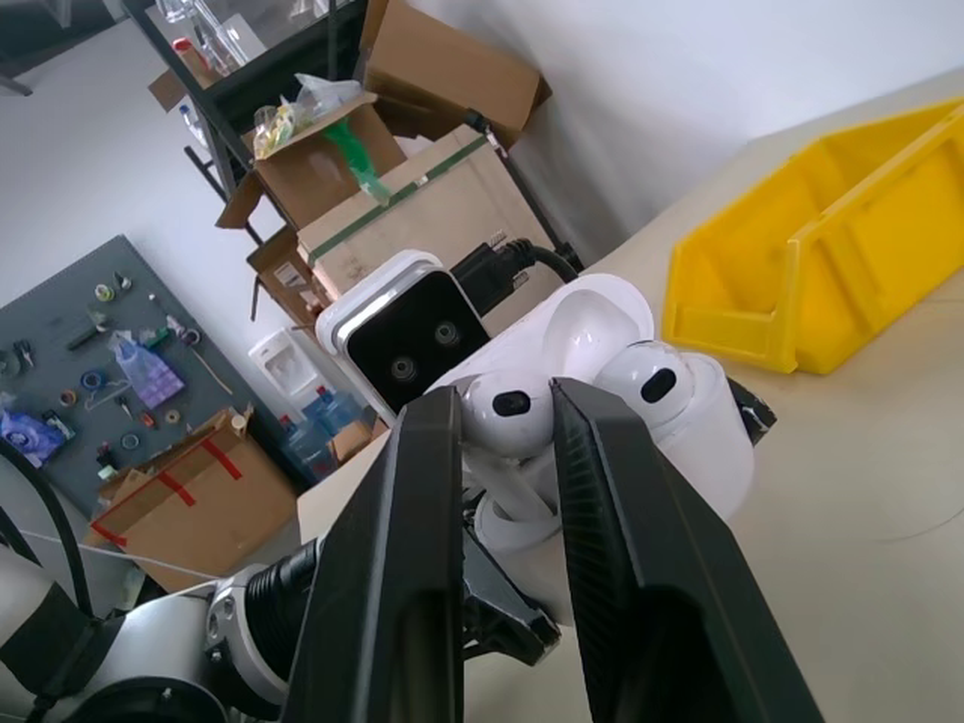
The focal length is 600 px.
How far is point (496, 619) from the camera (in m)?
0.118
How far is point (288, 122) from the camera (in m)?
1.099
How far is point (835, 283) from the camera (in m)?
0.313
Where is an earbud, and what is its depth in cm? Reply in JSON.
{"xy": [651, 375], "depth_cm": 10.9}
